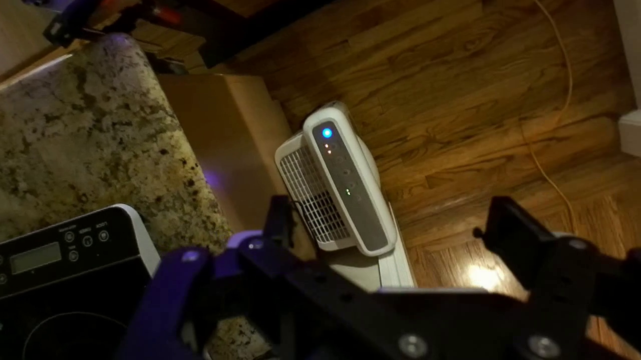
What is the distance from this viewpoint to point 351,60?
1.250m

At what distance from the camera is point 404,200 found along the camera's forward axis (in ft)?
4.634

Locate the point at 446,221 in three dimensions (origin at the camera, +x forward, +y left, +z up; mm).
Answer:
(1445, -488, -160)

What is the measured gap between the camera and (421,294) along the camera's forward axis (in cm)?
9.7

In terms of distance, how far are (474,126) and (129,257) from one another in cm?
116.3

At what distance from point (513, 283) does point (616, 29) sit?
991 millimetres

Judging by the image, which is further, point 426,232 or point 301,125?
point 426,232

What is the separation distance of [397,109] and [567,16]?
1.925ft

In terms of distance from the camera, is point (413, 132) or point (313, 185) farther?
point (413, 132)

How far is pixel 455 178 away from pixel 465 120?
8.58 inches

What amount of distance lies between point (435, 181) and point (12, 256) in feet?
3.981

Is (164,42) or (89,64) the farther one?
(164,42)

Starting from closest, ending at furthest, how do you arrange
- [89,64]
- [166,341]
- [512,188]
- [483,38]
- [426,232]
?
[166,341], [89,64], [483,38], [512,188], [426,232]

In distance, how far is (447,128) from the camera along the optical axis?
129.3cm

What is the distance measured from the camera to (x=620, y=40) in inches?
46.00

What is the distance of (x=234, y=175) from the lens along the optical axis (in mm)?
764

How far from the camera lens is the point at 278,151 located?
3.433ft

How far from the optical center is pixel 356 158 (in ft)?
3.186

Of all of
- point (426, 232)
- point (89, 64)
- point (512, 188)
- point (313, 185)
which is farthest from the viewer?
point (426, 232)

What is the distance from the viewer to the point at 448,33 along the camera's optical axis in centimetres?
119.5

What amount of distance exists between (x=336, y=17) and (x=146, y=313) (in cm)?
127.2

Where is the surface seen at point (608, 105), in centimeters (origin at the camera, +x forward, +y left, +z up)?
(122.1, -94.7, 25.1)

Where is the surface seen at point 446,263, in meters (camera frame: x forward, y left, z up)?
(1.537, -0.519, -0.348)
